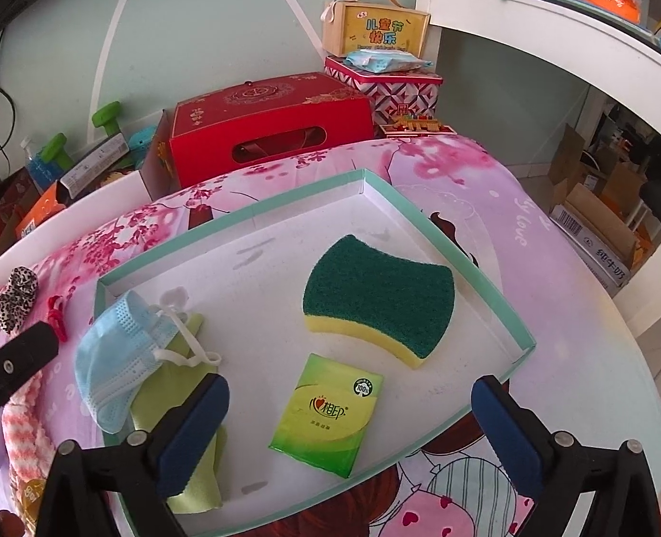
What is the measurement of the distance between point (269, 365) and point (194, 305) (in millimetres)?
89

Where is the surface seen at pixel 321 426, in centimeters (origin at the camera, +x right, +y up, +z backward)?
(-0.6, -8.7, -14.6)

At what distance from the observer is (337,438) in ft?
0.466

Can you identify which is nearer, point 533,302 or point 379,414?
point 379,414

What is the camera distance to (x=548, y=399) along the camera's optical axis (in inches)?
6.35

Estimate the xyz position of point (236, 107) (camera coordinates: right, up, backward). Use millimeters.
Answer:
(-162, 275, -428)

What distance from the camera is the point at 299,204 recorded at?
28.8cm

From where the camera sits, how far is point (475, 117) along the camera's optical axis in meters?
0.863

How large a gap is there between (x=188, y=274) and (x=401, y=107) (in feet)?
1.716

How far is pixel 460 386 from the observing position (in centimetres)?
17.7

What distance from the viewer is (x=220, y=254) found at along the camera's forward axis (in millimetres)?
264

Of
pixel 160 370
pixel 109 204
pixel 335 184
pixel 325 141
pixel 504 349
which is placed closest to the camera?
pixel 160 370

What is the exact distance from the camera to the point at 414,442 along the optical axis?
144 millimetres

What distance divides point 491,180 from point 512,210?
59 millimetres

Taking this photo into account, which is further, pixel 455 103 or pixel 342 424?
pixel 455 103

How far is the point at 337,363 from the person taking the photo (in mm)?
171

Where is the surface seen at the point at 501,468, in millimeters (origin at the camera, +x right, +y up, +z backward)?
(113, -131, -136)

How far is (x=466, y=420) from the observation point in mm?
162

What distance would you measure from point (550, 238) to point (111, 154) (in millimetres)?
669

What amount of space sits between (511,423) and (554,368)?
0.564 ft

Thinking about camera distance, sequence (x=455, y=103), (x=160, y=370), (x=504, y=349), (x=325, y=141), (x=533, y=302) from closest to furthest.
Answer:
1. (x=160, y=370)
2. (x=504, y=349)
3. (x=533, y=302)
4. (x=325, y=141)
5. (x=455, y=103)

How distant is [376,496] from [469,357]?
0.386 feet

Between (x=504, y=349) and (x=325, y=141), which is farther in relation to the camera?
(x=325, y=141)
